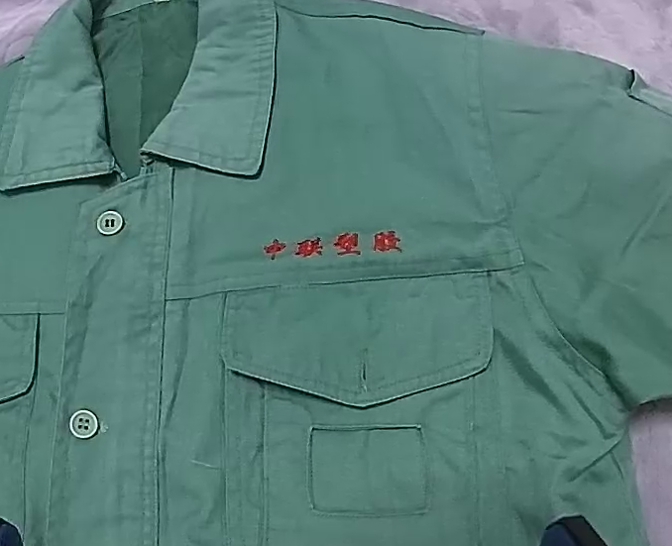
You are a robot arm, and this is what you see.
<question>Which one is farther, camera-wise: the point at x=100, y=491 or the point at x=223, y=21?</question>
<answer>point at x=223, y=21</answer>
<question>At what distance from the camera does the point at x=41, y=540 appear, in inches? Digits only.</question>
<answer>10.2</answer>
<question>Tell me how far it is between the point at x=338, y=360 and the point at x=282, y=420. Report lengths in inches. Digits only.</question>
<answer>1.6</answer>
<question>Depth of the point at x=338, y=360 from the viewer, in inches? Digits only.</question>
<answer>11.4</answer>
<question>Camera-to-point at x=282, y=420 range, in inches? Digits only.</question>
<answer>11.3</answer>
<question>How far from the camera would you say the point at x=156, y=373 is, in inches? Digits only.</question>
<answer>11.5</answer>
<question>How far do you reckon the point at x=100, y=491 is from the point at x=156, y=373, in inches? Digits only.</question>
<answer>2.6</answer>
